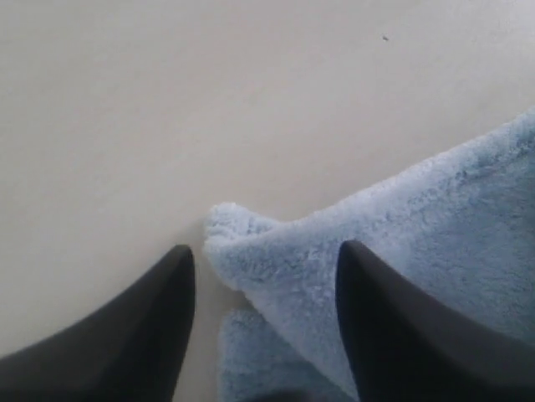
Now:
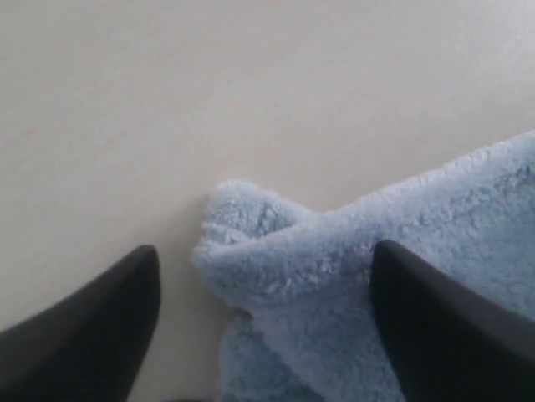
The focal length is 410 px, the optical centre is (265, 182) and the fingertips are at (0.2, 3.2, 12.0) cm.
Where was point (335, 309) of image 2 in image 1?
[314, 291]
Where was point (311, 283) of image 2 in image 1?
[298, 269]
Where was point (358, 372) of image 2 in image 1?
[335, 339]
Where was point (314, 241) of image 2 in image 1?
[303, 236]
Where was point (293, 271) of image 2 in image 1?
[283, 261]
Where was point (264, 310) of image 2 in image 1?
[260, 291]
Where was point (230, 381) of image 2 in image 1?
[227, 360]
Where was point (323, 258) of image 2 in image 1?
[309, 249]
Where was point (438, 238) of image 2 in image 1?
[399, 232]
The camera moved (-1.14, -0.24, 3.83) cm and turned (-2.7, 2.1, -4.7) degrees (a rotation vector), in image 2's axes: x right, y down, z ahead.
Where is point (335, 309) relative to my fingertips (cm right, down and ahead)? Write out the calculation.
Same point in image 1: (314, 291)
Lens distortion: small
Corrected for the turn = (314, 291) rotated by (2.7, -2.1, 4.7) degrees = (290, 273)
Parallax in x = 290 - 335 = -45 px
Pixels from centre = 290 - 265 = 25 px
Depth = (focal length * move right - pixels from centre * move ahead) / parallax = (410 * (-1.14) - 25 * 3.83) / (-45) = (-467.4 - 95.75) / (-45) = -563.15 / (-45) = 12.5 cm
Right of the camera = (x - centre x) * depth / focal length = (335 - 265) * 12.5 / 410 = 2.1 cm
Down from the camera = (y - centre y) * depth / focal length = (309 - 182) * 12.5 / 410 = 3.9 cm
Offset = (right, down, depth) - fingertips = (2.1, 3.9, 12.5) - (0.2, 3.2, 12.0) = (1.9, 0.7, 0.5) cm
Is that point where the fingertips would close? yes
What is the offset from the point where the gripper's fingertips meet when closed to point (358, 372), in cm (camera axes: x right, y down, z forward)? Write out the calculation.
Same point in image 1: (335, 339)
Lens distortion: small
Corrected for the turn = (335, 339) rotated by (2.7, -2.1, 4.7) degrees = (307, 321)
Parallax in x = 307 - 358 = -51 px
Pixels from centre = 307 - 265 = 42 px
Depth = (focal length * move right - pixels from centre * move ahead) / parallax = (410 * (-1.14) - 42 * 3.83) / (-51) = (-467.4 - 160.86) / (-51) = -628.26 / (-51) = 12.3 cm
Right of the camera = (x - centre x) * depth / focal length = (358 - 265) * 12.3 / 410 = 2.8 cm
Down from the camera = (y - centre y) * depth / focal length = (372 - 182) * 12.3 / 410 = 5.7 cm
Offset = (right, down, depth) - fingertips = (2.8, 5.7, 12.3) - (0.2, 3.2, 12.0) = (2.6, 2.5, 0.3) cm
Is that point where the fingertips would close? no
